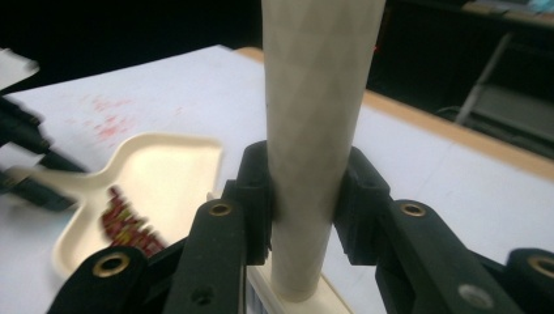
1. Check if the point at (x=342, y=262) is closer to camera than the brush handle at (x=314, y=98). (Y/N)
N
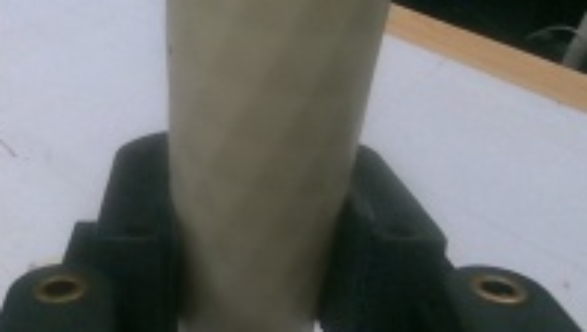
2. Check if the point at (x=558, y=312) is closer to camera than the point at (x=84, y=45). (Y/N)
Y
